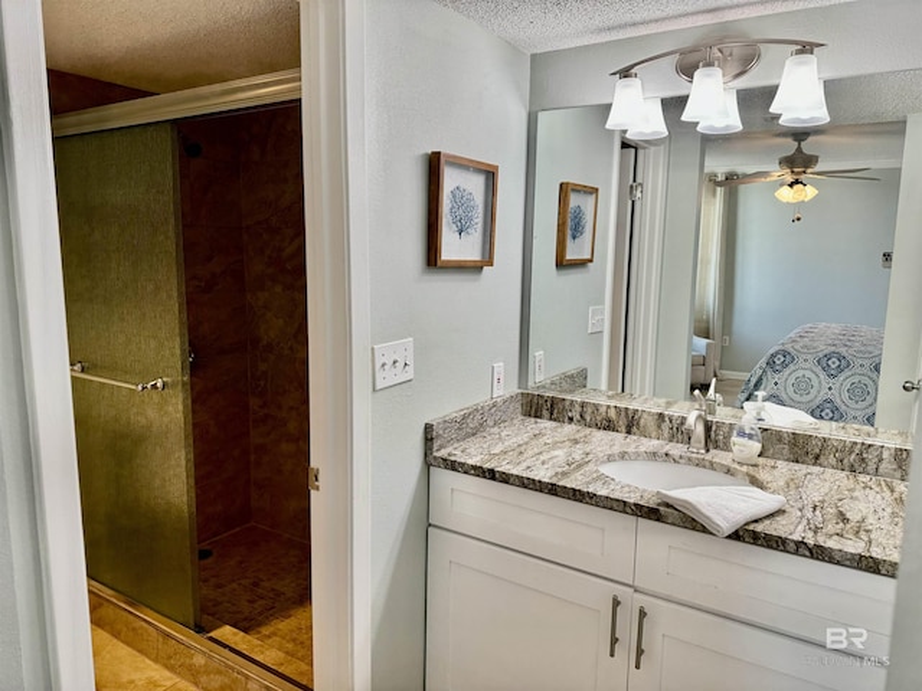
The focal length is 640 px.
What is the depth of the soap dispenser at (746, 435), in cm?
169.0
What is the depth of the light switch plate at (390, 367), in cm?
156.1
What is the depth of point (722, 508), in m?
1.336
